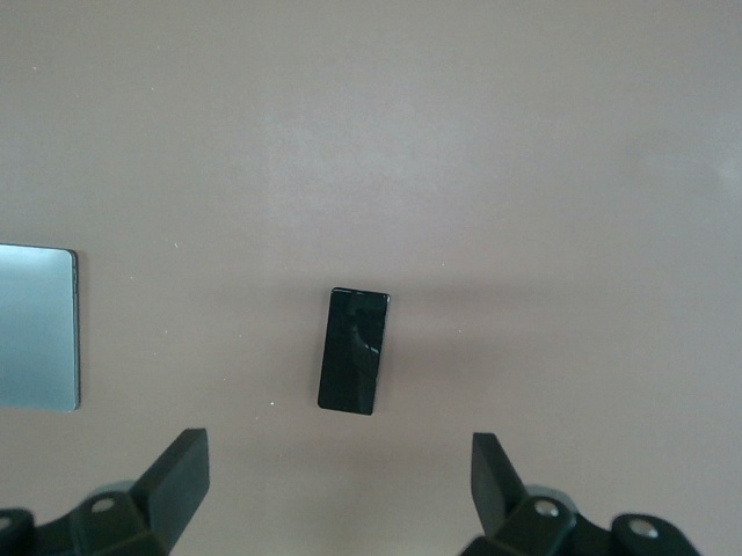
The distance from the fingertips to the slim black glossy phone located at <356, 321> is 39 cm.
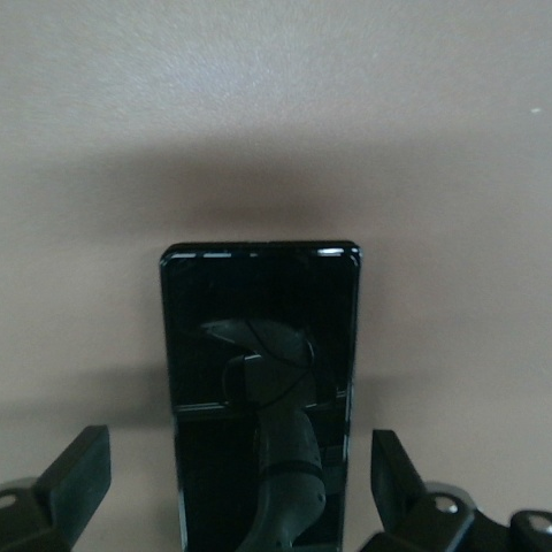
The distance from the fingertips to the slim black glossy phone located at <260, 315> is 5 cm.
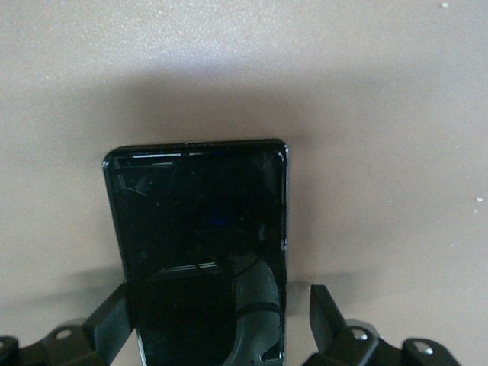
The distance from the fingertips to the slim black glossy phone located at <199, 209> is 7 cm.
